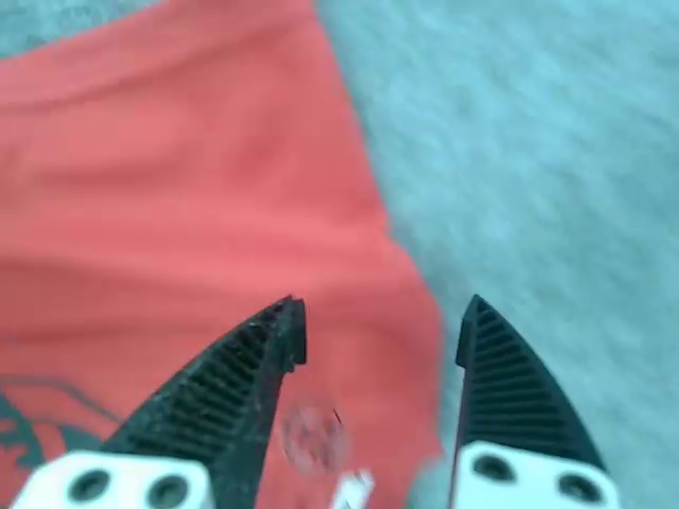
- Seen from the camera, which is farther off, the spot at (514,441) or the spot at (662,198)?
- The spot at (662,198).
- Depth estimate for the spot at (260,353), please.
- 4.3 inches.
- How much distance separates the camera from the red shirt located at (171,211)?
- 6.1 inches.
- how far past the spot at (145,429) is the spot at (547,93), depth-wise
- 2.2 inches.
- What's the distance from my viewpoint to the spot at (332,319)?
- 6.7 inches.
